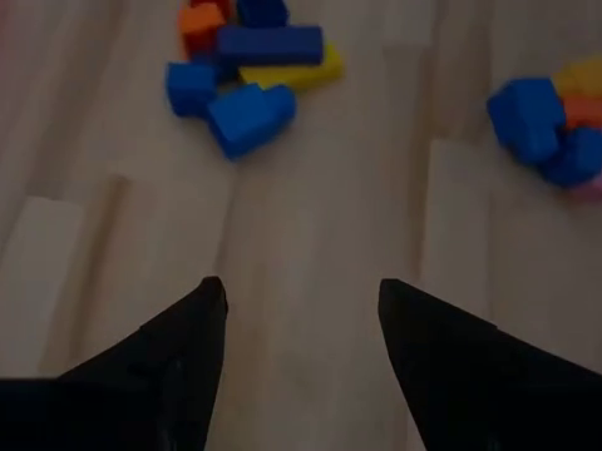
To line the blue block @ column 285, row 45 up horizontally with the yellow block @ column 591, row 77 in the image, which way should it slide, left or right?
right
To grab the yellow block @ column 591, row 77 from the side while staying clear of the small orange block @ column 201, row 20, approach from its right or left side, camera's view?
right
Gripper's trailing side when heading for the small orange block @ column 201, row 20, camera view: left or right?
right
